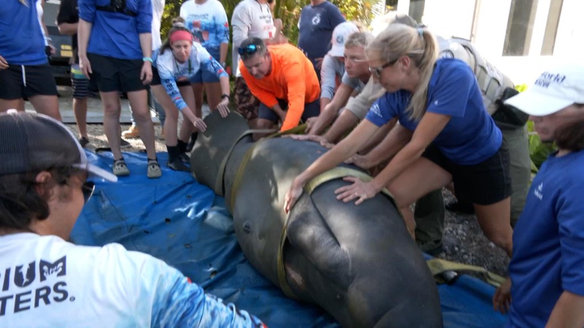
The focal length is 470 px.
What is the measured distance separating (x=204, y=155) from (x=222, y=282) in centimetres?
175

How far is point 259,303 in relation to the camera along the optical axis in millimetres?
2793

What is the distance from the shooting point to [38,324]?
0.99m

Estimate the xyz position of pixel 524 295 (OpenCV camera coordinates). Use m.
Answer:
(0.95, 0.53, 1.90)

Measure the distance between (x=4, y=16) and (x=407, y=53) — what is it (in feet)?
12.0

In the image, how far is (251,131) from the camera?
3994 millimetres

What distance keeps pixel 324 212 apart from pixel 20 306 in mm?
1584

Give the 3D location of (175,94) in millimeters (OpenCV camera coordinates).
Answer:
(-1155, -692, 4625)

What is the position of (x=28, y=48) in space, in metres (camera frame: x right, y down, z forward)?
(-2.42, -1.06, 4.29)

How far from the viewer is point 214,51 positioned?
5727 mm

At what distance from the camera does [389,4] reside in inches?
401

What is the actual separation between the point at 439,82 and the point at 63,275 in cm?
207

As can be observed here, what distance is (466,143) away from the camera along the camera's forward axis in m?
2.74

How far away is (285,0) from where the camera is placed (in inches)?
348

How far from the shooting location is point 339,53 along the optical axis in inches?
163

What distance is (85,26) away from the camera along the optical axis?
175 inches

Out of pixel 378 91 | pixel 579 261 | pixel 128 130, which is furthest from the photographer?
pixel 128 130

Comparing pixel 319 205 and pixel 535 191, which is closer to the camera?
pixel 535 191

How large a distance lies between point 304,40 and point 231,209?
2.74 metres

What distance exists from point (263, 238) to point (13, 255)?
1.81m

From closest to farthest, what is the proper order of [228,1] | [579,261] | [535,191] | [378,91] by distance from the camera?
[579,261]
[535,191]
[378,91]
[228,1]

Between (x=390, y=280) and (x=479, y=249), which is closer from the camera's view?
(x=390, y=280)

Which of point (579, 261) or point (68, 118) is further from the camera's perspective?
point (68, 118)
